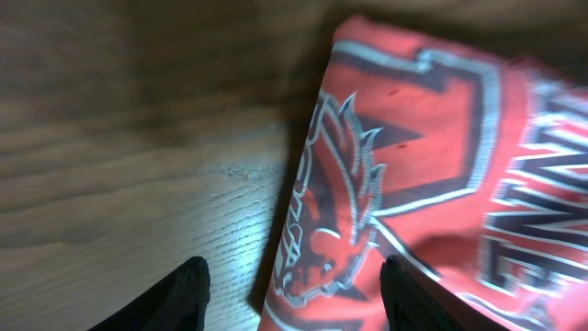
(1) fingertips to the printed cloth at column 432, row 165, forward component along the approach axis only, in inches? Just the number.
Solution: 1.5
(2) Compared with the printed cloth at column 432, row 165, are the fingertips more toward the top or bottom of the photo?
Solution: bottom
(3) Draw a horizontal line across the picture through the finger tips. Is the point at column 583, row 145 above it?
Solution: yes
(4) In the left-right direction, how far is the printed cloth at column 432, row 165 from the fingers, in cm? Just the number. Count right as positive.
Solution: +5.7
